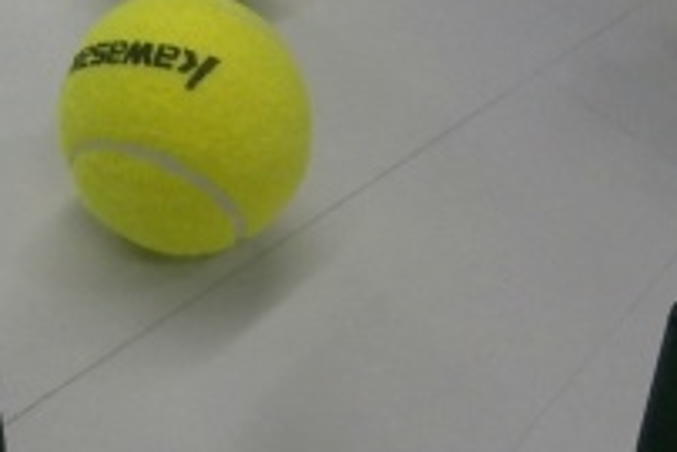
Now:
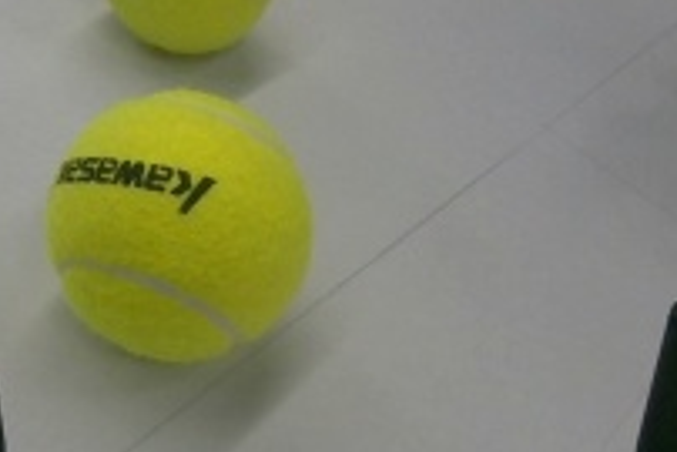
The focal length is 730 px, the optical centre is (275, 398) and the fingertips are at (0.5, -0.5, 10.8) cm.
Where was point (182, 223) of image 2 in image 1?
[188, 98]
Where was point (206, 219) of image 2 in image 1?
[210, 95]
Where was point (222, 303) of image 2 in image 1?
[227, 181]
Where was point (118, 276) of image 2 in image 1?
[128, 153]
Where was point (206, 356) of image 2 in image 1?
[211, 248]
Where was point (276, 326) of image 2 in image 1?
[279, 228]
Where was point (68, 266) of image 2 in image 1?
[80, 150]
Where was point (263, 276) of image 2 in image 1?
[265, 156]
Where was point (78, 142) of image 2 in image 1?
[89, 35]
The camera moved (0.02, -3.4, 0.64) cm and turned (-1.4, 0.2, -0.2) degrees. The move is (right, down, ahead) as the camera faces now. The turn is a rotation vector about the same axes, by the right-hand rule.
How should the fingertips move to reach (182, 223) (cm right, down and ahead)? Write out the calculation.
Match in image 1: (188, 98)
Lens distortion: small
Without the rotation = (188, 98) rotated by (1.4, -0.2, 0.2) degrees = (186, 76)
Shift in y = 76 - 223 = -147 px
Pixels from centre = 76 - 398 = -322 px
Depth = (focal length * move down - pixels from centre * move ahead) / shift = (730 * (-3.4) - (-322) * 0.64) / (-147) = (-2482 - (-206.08)) / (-147) = -2275.92 / (-147) = 15.5 cm
Right of the camera = (x - centre x) * depth / focal length = (182 - 275) * 15.5 / 730 = -2.0 cm
Down from the camera = (y - centre y) * depth / focal length = (223 - 398) * 15.5 / 730 = -3.7 cm
From the fingertips = (right, down, depth) - fingertips = (-2.0, -3.7, 15.5) - (0.5, -0.5, 10.8) = (-2.5, -3.2, 4.7) cm
Is that point where the fingertips would close? no
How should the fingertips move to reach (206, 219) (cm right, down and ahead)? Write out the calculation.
Match in image 1: (210, 95)
Lens distortion: small
Without the rotation = (210, 95) rotated by (1.4, -0.2, 0.2) degrees = (208, 74)
Shift in y = 74 - 219 = -145 px
Pixels from centre = 74 - 398 = -324 px
Depth = (focal length * move down - pixels from centre * move ahead) / shift = (730 * (-3.4) - (-324) * 0.64) / (-145) = (-2482 - (-207.36)) / (-145) = -2274.64 / (-145) = 15.7 cm
Right of the camera = (x - centre x) * depth / focal length = (206 - 275) * 15.7 / 730 = -1.5 cm
Down from the camera = (y - centre y) * depth / focal length = (219 - 398) * 15.7 / 730 = -3.8 cm
From the fingertips = (right, down, depth) - fingertips = (-1.5, -3.8, 15.7) - (0.5, -0.5, 10.8) = (-2.0, -3.3, 4.9) cm
Is that point where the fingertips would close? no
